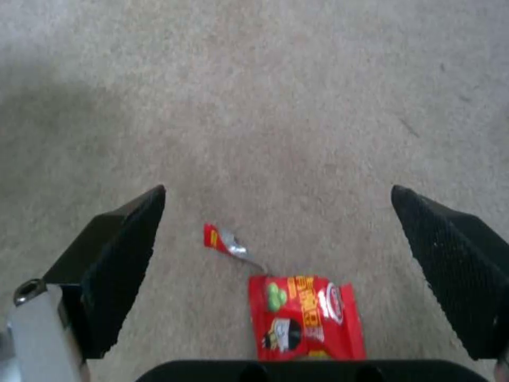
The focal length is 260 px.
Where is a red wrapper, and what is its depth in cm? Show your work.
Position in the image: (305, 316)
Opposite edges: (251, 318), (358, 316)
Span in the image = √((358 − 251)² + (318 − 316)²) = 107 px
True span ≈ 7.2 cm
Distance from the camera = focal length × true span ÷ span in the image = 260 × 7.2 ÷ 107 = 17.5 cm
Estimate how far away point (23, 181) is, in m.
0.236
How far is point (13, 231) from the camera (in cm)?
21.6
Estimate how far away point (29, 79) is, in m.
0.293
